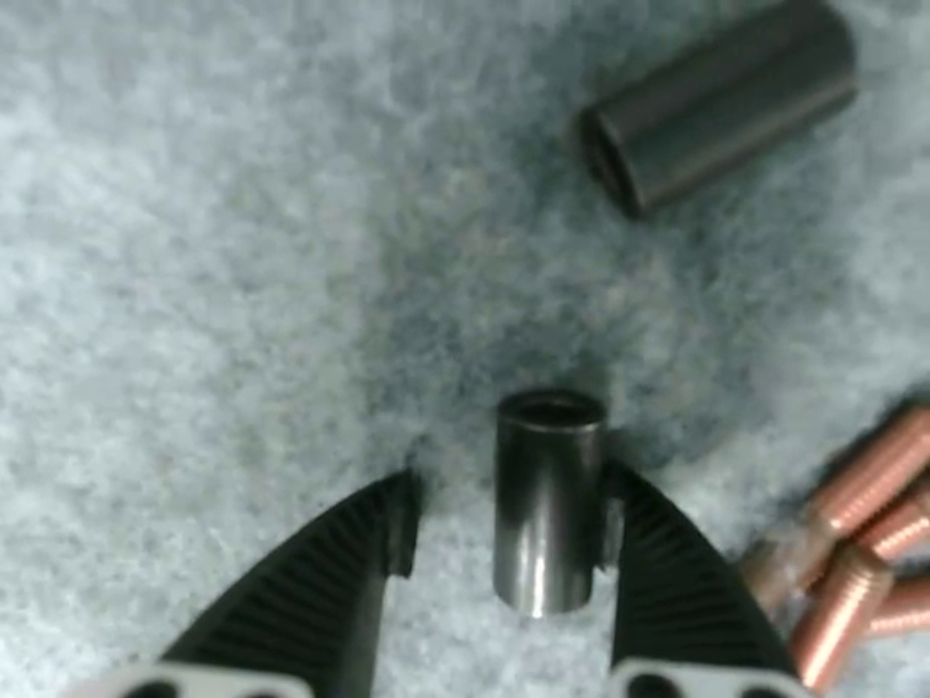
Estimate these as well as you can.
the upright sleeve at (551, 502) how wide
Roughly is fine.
Around 0.02 m.
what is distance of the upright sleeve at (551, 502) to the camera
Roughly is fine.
Around 0.11 m.
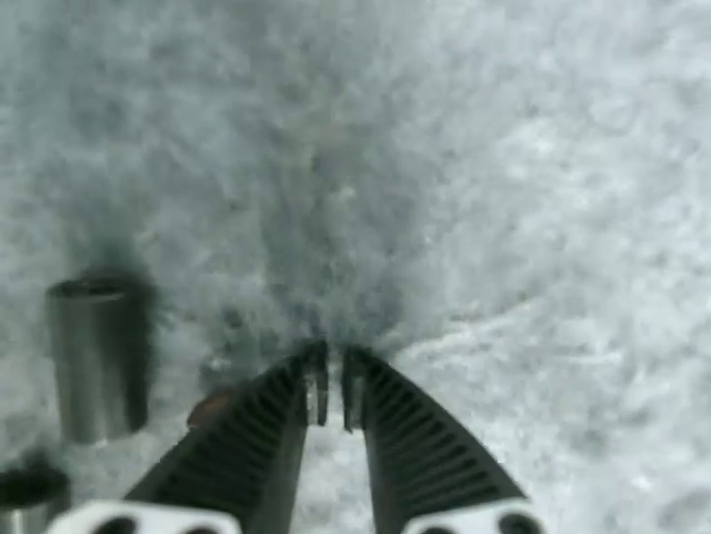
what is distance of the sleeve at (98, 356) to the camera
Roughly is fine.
Around 0.11 m.
